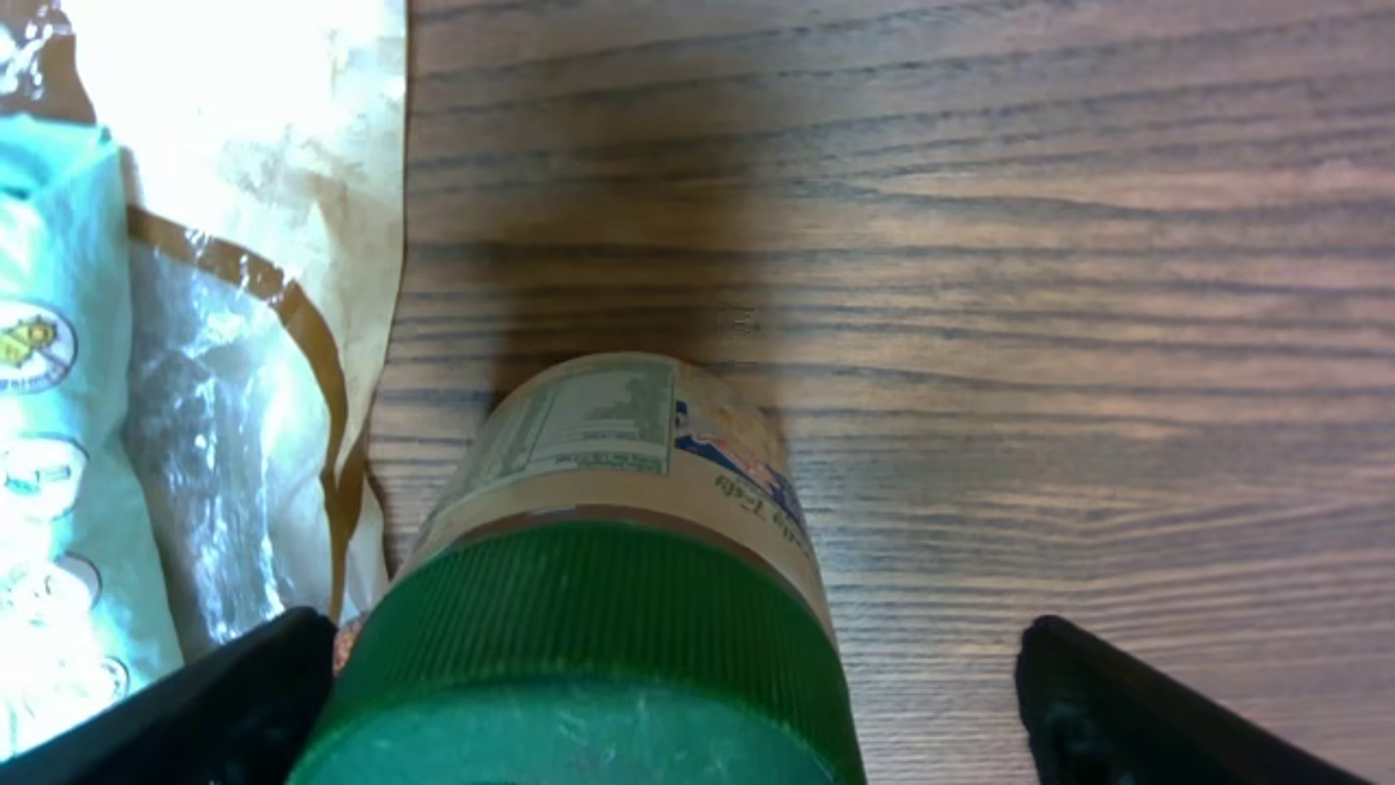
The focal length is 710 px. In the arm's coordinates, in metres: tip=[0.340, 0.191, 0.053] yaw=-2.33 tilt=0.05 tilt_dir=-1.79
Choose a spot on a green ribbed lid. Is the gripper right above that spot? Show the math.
Green ribbed lid: at (589, 653)
Going straight down, the gripper lands at: (681, 444)
Error right in the picture ≈ -0.010 m
Error up in the picture ≈ 0.021 m (measured parallel to the ground, though from here the point appears below the landing spot)
Picture right, in the arm's axes = (cos(yaw), sin(yaw)) = (cos(-2.33), sin(-2.33)) = (-0.688, -0.725)
Picture up, in the arm's axes = (-sin(yaw), cos(yaw)) = (0.725, -0.688)
Move = error right · picture right + error up · picture up = -0.010 · (-0.688, -0.725) + 0.021 · (0.725, -0.688) = (0.022, -0.007) m
Target = tip + move = (0.340, 0.191) + (0.022, -0.007) = (0.362, 0.184) m
Distance to move = √(0.022² + (-0.007)²) = 0.023 m
Lined up (within 0.02 m)? 0.023 ≥ 0.02, so no
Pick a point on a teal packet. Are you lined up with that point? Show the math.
Teal packet: at (90, 644)
Going straight down, the gripper lands at: (681, 444)
Error right in the picture ≈ -0.095 m
Error up in the picture ≈ -0.013 m
Picture right, in the arm's axes = (cos(yaw), sin(yaw)) = (cos(-2.33), sin(-2.33)) = (-0.688, -0.725)
Picture up, in the arm's axes = (-sin(yaw), cos(yaw)) = (0.725, -0.688)
Move = error right · picture right + error up · picture up = -0.095 · (-0.688, -0.725) + (-0.013) · (0.725, -0.688) = (0.056, 0.078) m
Target = tip + move = (0.340, 0.191) + (0.056, 0.078) = (0.396, 0.269) m
Distance to move = √(0.056² + 0.078²) = 0.096 m
Lined up (within 0.02 m)? 0.096 ≥ 0.02, so no
